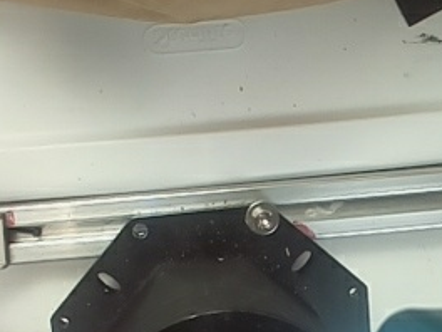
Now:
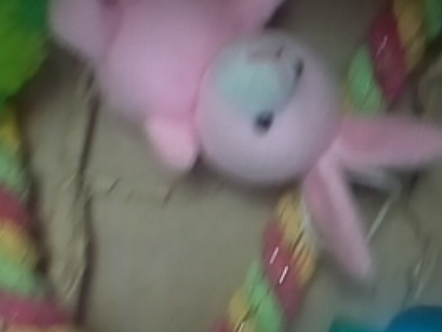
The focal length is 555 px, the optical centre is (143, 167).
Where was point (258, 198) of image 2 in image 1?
out of view
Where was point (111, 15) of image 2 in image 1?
out of view
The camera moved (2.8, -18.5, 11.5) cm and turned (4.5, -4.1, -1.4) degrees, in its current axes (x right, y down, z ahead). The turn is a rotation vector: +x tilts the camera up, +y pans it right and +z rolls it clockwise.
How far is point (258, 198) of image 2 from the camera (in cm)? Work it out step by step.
Same point in image 1: out of view, so can't triangulate
Estimated depth: about 18.6 cm
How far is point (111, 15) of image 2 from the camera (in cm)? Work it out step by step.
Same point in image 1: out of view, so can't triangulate
Estimated depth: about 15.5 cm
